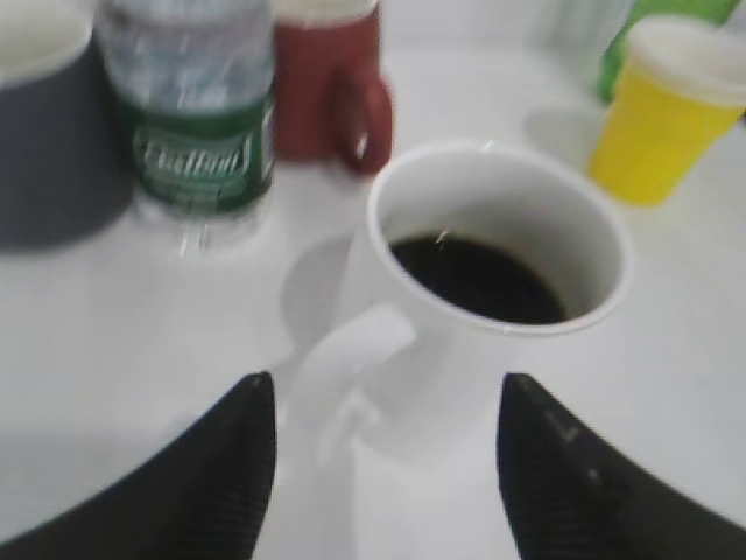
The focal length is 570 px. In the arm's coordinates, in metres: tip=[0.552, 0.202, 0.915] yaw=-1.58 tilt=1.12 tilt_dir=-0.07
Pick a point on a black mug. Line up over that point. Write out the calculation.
Black mug: pixel (65, 166)
Where the gripper would land: (344, 547)
Error right in the image ≈ -0.115 m
Error up in the image ≈ 0.114 m
Image right, in the arm's axes = (cos(yaw), sin(yaw)) = (cos(-1.58), sin(-1.58)) = (-0.009, -1.000)
Image up, in the arm's axes = (-sin(yaw), cos(yaw)) = (1.000, -0.009)
Move = error right · image right + error up · image up = -0.115 · (-0.009, -1.000) + 0.114 · (1.000, -0.009) = (0.115, 0.114) m
New position = tip + move = (0.552, 0.202) + (0.115, 0.114) = (0.667, 0.316) m
Distance to move = √(0.115² + 0.114²) = 0.162 m
Lined up to begin with (within 0.02 m)? 0.162 ≥ 0.02, so no
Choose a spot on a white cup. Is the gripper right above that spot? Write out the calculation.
White cup: pixel (410, 368)
Where the gripper would land: (344, 547)
Error right in the image ≈ 0.013 m
Error up in the image ≈ 0.032 m
Image right, in the arm's axes = (cos(yaw), sin(yaw)) = (cos(-1.58), sin(-1.58)) = (-0.009, -1.000)
Image up, in the arm's axes = (-sin(yaw), cos(yaw)) = (1.000, -0.009)
Move = error right · image right + error up · image up = 0.013 · (-0.009, -1.000) + 0.032 · (1.000, -0.009) = (0.032, -0.013) m
New position = tip + move = (0.552, 0.202) + (0.032, -0.013) = (0.584, 0.189) m
Distance to move = √(0.032² + (-0.013)²) = 0.035 m
Lined up (within 0.02 m)? 0.035 ≥ 0.02, so no
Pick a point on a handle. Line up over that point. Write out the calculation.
Handle: pixel (361, 102)
Where the gripper would land: (344, 547)
Error right in the image ≈ -0.006 m, ignoring height (the point only appears right of the landing spot because of the viewpoint)
Error up in the image ≈ 0.169 m
Image right, in the arm's axes = (cos(yaw), sin(yaw)) = (cos(-1.58), sin(-1.58)) = (-0.009, -1.000)
Image up, in the arm's axes = (-sin(yaw), cos(yaw)) = (1.000, -0.009)
Move = error right · image right + error up · image up = -0.006 · (-0.009, -1.000) + 0.169 · (1.000, -0.009) = (0.169, 0.004) m
New position = tip + move = (0.552, 0.202) + (0.169, 0.004) = (0.721, 0.206) m
Distance to move = √(0.169² + 0.004²) = 0.169 m
Lined up to begin with (within 0.02 m)? 0.169 ≥ 0.02, so no
